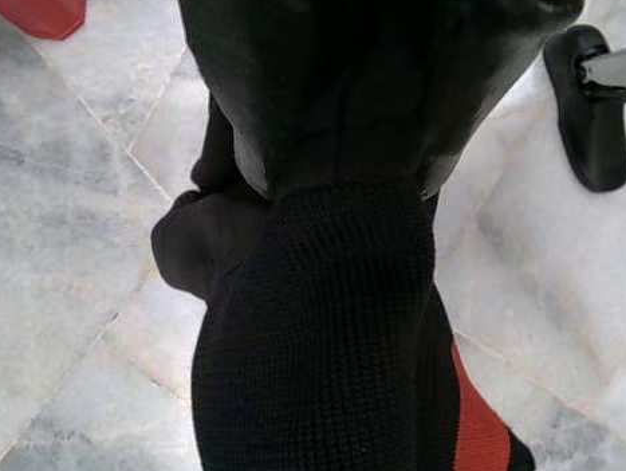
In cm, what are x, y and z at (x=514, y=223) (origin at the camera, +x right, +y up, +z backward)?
(22.8, 1.3, -59.6)

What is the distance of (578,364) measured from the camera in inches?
23.60

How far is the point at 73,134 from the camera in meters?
0.584

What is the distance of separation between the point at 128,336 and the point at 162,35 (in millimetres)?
330

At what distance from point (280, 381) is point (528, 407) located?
24.16 inches

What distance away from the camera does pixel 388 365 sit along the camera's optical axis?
0.204ft

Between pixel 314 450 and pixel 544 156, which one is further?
pixel 544 156

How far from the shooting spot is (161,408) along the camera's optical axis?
0.587m

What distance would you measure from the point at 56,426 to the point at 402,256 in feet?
2.062

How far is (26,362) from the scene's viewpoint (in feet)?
1.908

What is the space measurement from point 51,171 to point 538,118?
1.782 ft

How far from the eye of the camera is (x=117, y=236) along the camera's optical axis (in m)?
0.586

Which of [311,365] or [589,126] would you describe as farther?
[589,126]

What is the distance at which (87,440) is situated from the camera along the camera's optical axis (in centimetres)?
58.3

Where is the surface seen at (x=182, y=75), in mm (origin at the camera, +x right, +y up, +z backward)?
(-142, 174, -587)

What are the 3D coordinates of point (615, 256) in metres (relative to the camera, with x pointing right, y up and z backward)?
(0.350, -0.025, -0.600)

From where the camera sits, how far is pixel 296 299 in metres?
0.065

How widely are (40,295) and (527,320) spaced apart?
0.539 metres

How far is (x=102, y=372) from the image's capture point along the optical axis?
584 mm

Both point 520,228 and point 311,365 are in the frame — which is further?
point 520,228

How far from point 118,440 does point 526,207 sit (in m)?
0.521
